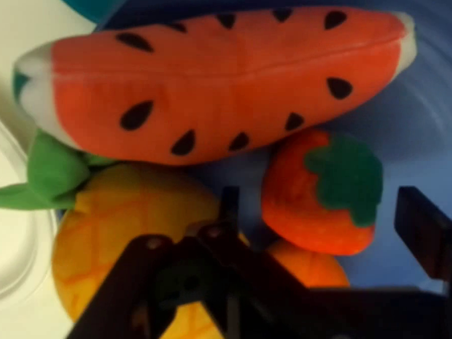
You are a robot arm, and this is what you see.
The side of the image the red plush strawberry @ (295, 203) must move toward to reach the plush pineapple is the left.
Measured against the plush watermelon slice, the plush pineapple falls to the left in the image.
